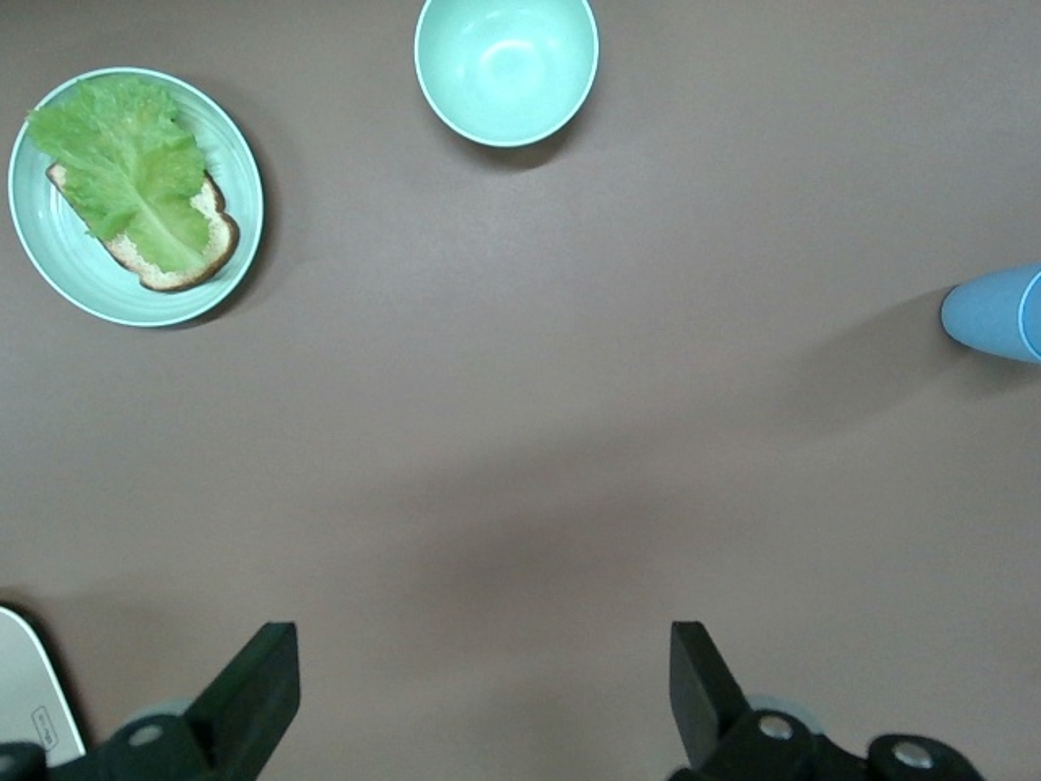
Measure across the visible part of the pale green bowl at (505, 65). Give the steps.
Real span ≈ 13.1 cm
Edges: (417, 73), (594, 73)
Span in pixels = 594 − 417 = 177 px
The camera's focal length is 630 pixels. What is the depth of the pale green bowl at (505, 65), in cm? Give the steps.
Distance from the camera = focal length × real span ÷ span in pixels = 630 × 13.1 ÷ 177 = 46.6 cm
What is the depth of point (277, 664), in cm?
13.8
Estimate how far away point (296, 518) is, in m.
0.560
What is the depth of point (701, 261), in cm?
52.8
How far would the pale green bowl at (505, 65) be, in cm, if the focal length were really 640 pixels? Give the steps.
Distance from the camera = focal length × real span ÷ span in pixels = 640 × 13.1 ÷ 177 = 47.4 cm
